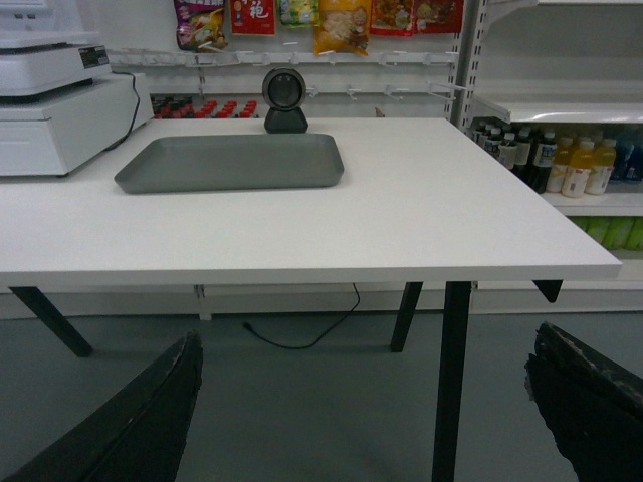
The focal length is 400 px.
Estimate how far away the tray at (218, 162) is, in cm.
67.2
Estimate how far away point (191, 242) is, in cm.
47.8
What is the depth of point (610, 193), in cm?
143.1
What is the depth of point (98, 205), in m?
0.569
